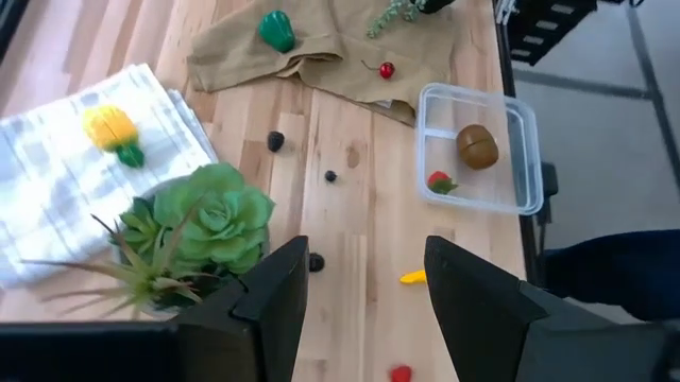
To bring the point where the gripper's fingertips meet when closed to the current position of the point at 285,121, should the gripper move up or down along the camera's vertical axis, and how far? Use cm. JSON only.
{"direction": "up", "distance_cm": 12.2}

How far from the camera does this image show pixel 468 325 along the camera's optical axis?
0.080 meters

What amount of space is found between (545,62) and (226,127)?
6.302 feet

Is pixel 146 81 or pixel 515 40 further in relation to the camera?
pixel 515 40

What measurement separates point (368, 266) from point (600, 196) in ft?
5.376

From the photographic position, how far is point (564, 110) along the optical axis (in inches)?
67.71

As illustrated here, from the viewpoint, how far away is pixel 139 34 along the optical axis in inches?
19.44

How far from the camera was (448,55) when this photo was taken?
0.573 metres

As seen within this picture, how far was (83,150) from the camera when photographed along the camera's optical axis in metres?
0.408

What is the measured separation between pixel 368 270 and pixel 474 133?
0.245m

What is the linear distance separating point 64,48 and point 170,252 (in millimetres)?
411

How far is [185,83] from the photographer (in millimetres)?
482

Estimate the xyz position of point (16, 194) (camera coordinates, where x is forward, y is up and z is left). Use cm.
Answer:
(37.9, -0.1, 36.2)

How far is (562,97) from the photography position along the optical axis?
68.79 inches

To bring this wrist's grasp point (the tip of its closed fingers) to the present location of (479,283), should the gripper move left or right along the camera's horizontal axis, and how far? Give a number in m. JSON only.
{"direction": "right", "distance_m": 0.020}

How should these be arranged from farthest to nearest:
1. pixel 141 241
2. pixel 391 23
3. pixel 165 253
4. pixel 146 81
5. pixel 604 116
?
pixel 604 116
pixel 391 23
pixel 146 81
pixel 141 241
pixel 165 253

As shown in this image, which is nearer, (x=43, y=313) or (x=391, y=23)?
(x=43, y=313)

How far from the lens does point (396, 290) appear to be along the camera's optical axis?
0.443 metres

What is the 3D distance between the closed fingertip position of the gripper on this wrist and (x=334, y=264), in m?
0.338

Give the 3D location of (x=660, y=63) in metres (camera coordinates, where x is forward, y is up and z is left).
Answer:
(1.948, 0.749, -1.817)

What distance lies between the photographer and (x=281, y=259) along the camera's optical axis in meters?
0.086

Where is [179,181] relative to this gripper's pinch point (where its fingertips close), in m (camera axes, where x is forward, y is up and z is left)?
(0.180, 0.029, 0.148)

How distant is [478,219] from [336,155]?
0.223m

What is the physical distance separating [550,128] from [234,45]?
1.661 m

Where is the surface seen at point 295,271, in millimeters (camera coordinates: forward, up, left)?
(83, -19, 11)

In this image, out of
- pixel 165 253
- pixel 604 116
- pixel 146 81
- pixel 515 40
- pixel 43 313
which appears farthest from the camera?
pixel 604 116

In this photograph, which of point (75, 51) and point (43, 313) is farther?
point (75, 51)
